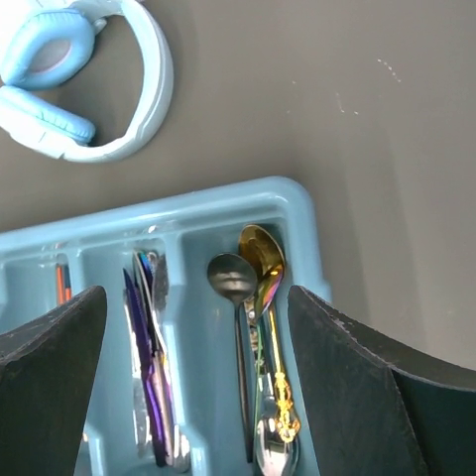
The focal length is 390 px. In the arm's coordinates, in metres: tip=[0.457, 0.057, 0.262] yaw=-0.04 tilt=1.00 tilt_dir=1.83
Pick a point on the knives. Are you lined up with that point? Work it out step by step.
Knives: at (145, 367)
Spot straight below the gripper: (304, 278)
Gap right in the image ≈ -0.170 m
Gap up in the image ≈ -0.100 m
Image right, in the arm's axes = (cos(yaw), sin(yaw)) = (cos(-0.04), sin(-0.04)) = (0.999, -0.040)
Image up, in the arm's axes = (-sin(yaw), cos(yaw)) = (0.040, 0.999)
Move = gap right * image right + gap up * image up = -0.170 * (0.999, -0.040) + (-0.100) * (0.040, 0.999) = (-0.174, -0.093) m
Goal = tip + move = (0.457, 0.057) + (-0.174, -0.093) = (0.283, -0.036) m
Distance to move = sqrt((-0.174)^2 + (-0.093)^2) = 0.197 m
Lined up (within 0.02 m)? 0.197 >= 0.02, so no
